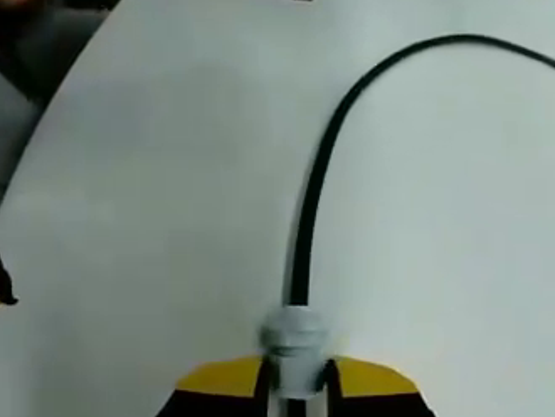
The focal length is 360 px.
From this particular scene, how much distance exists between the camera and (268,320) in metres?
0.12

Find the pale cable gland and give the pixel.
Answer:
(293, 335)

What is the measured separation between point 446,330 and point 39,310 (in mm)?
183

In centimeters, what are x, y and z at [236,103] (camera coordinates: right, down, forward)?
(-2.4, -6.0, 19.6)

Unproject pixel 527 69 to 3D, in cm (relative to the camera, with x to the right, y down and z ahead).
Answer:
(20.0, -10.9, 21.8)

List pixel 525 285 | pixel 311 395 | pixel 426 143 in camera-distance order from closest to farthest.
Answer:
pixel 311 395 < pixel 525 285 < pixel 426 143

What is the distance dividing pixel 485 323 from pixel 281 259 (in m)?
0.10

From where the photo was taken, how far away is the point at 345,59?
0.21 metres

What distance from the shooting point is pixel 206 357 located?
0.13m

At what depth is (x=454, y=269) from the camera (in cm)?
14.4

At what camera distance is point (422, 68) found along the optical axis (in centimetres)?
21.2

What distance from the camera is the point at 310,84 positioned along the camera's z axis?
20.3 cm

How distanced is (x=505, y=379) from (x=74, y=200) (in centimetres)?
22.3

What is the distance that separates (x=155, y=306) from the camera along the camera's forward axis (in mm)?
140

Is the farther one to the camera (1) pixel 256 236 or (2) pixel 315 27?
(2) pixel 315 27

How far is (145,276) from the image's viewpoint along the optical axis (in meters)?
0.15

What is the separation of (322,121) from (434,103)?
7.4cm

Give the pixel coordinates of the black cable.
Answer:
[313,174]

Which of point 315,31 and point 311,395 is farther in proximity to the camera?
point 315,31
